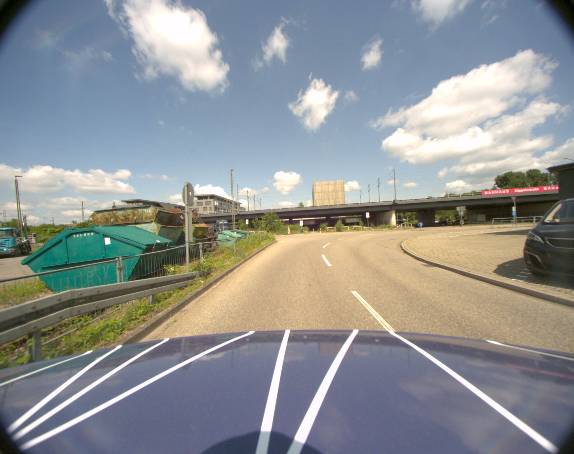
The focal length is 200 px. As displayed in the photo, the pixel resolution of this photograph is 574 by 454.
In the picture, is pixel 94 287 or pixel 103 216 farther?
pixel 103 216

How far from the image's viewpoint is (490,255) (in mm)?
7794

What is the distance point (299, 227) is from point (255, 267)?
139 ft

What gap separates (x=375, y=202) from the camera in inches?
2031

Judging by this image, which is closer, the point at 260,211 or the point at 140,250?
the point at 140,250

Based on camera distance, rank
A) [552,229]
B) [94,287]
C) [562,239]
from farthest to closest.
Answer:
[94,287]
[552,229]
[562,239]

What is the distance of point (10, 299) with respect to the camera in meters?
5.90

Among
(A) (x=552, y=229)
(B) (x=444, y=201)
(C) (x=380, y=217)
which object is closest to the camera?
(A) (x=552, y=229)

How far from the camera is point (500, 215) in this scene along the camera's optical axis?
60195mm

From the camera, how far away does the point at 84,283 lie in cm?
601

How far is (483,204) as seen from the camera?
57352mm

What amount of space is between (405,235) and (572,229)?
17.5m

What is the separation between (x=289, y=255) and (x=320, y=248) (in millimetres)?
3211

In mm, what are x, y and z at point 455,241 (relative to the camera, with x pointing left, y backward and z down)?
(-10004, -12019, 760)

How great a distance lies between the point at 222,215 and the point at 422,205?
5500cm

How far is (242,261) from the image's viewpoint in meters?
9.30

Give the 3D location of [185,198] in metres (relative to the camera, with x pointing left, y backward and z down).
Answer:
(2.55, -4.98, -0.76)

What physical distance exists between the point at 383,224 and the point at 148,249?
5107 centimetres

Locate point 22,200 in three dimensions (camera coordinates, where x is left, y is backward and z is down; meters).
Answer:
(34.89, -26.43, -3.83)

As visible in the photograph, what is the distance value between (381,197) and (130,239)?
53765 mm

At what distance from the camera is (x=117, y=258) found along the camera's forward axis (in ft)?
20.0

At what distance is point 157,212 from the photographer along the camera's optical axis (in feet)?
27.3
